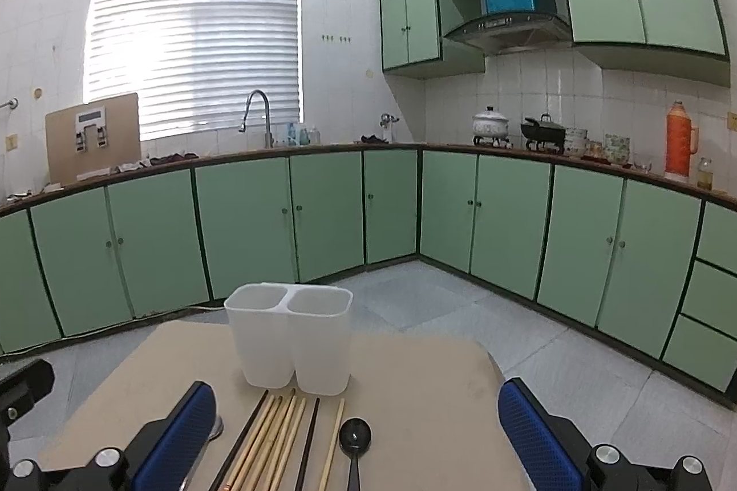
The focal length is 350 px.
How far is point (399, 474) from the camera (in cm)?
30.5
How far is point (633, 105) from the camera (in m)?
1.232
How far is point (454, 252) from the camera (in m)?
2.032
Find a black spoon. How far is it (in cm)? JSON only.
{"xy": [355, 435], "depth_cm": 34.6}
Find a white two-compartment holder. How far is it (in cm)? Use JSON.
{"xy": [288, 329], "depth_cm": 38.7}
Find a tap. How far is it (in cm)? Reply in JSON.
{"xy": [260, 92], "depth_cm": 176.0}
